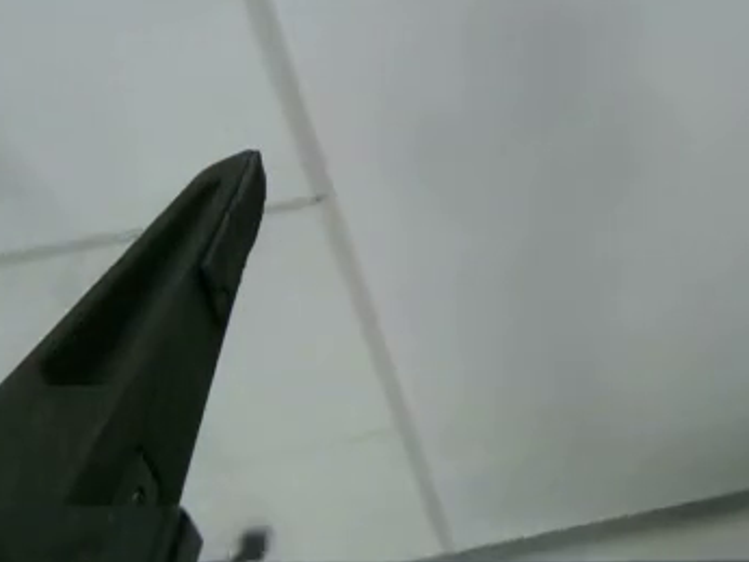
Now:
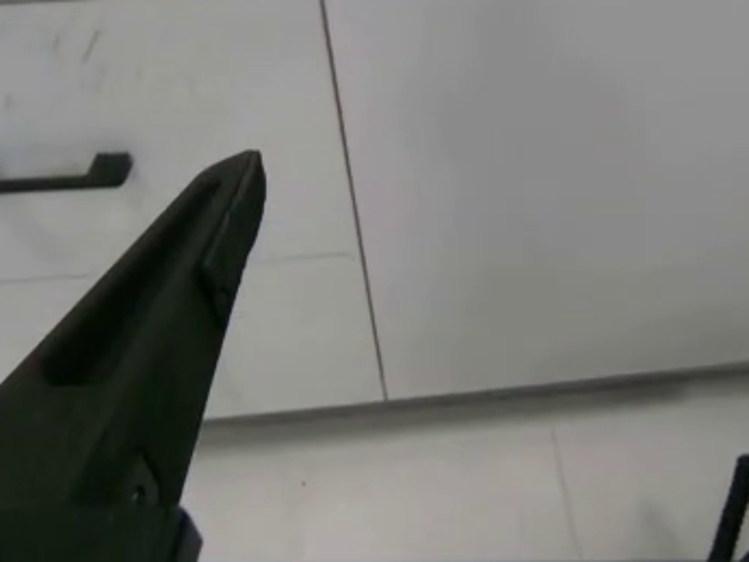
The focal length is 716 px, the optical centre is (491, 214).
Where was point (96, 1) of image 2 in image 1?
[97, 246]
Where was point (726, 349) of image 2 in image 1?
out of view
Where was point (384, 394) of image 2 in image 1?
[443, 546]
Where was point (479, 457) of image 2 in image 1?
out of view
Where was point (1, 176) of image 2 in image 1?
hidden
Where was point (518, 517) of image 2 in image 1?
out of view
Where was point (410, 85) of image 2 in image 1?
[435, 276]
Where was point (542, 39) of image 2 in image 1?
[571, 215]
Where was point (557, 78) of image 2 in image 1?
[592, 247]
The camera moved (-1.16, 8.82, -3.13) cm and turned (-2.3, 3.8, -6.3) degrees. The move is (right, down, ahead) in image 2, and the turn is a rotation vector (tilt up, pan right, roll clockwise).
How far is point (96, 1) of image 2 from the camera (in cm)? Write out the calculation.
Same point in image 1: (97, 246)
Lens distortion: small
Corrected for the turn = (97, 246) rotated by (2.3, -3.8, 6.3) degrees = (33, 170)
Disparity in y = 170 - 1 = 169 px
Pixels from centre = 170 - 214 = -44 px
Depth = (focal length · move down - pixels from centre · move ahead) / disparity = (716 · 8.82 - (-44) · (-3.13)) / 169 = (6315.12 - 137.72) / 169 = 6177.4 / 169 = 36.6 cm
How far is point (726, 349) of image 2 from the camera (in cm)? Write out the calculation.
Same point in image 1: out of view, so can't triangulate
Estimated depth ≈ 68.0 cm
